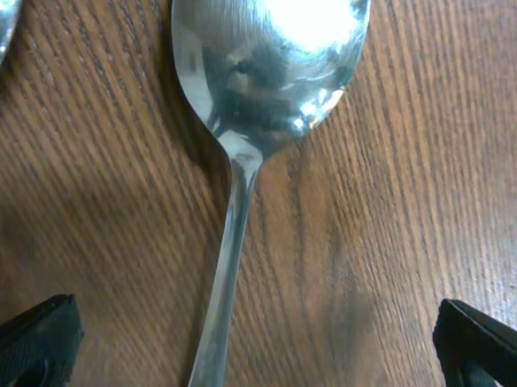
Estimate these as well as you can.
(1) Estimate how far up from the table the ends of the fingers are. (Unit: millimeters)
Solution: The tips are 20 mm up.
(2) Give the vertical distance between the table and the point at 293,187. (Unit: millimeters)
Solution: Its height is 0 mm.
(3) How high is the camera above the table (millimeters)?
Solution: The camera is at 97 mm.
